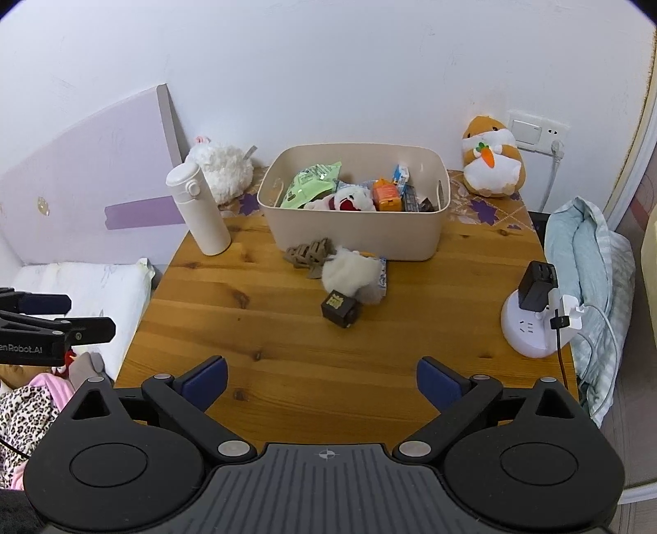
**Tell me the width of the small dark box in the real world.**
0.054 m

**The beige bin at (x=353, y=234) from the small dark box at (x=340, y=309), distance?**
0.110 m

**Along the viewing direction, how far away is the worktop?**
0.405 m

